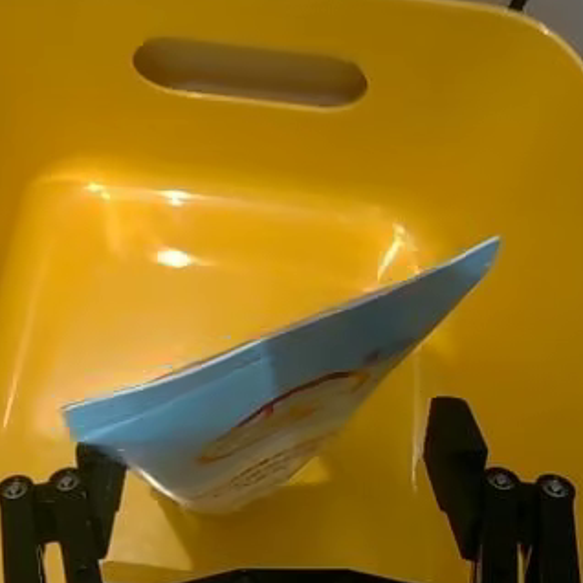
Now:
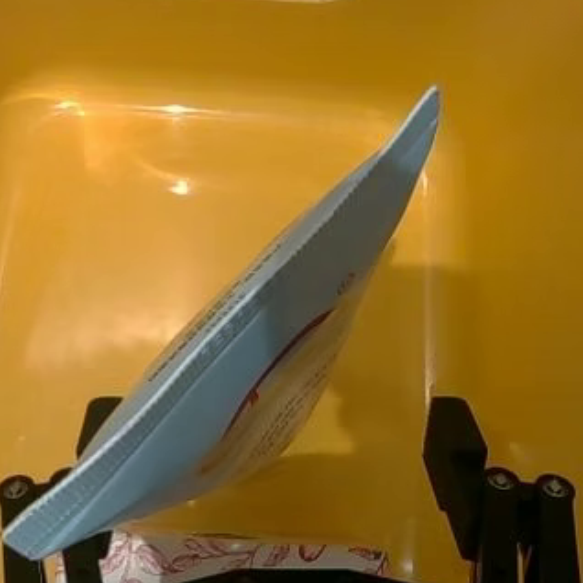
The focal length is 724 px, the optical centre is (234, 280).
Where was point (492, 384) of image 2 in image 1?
hidden
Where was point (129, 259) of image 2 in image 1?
[143, 330]
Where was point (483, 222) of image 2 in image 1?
[467, 311]
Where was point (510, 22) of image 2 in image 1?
[493, 139]
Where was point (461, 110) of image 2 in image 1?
[449, 210]
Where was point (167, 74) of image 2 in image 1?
[186, 164]
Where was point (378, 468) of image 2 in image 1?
[367, 535]
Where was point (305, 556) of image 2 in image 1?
out of view
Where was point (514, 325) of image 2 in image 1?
[494, 406]
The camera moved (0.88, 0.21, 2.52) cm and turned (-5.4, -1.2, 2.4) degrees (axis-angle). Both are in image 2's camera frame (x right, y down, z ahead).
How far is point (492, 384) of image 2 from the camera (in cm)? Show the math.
Same point in image 1: hidden, so can't triangulate
Depth by eye ≈ 23.3 cm
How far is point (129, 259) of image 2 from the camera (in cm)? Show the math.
Same point in image 1: (143, 330)
Lens distortion: small
Without the rotation = (143, 330) rotated by (5.4, 1.2, -2.4) degrees = (159, 265)
Shift in x = 159 − 129 = 30 px
Pixels from centre = 159 − 234 = -75 px
Depth = (focal length × move right − pixels from centre × move ahead) / shift = (724 × 0.88 − (-75) × 2.52) / 30 = (637.12 − (-189)) / 30 = 826.12 / 30 = 27.5 cm
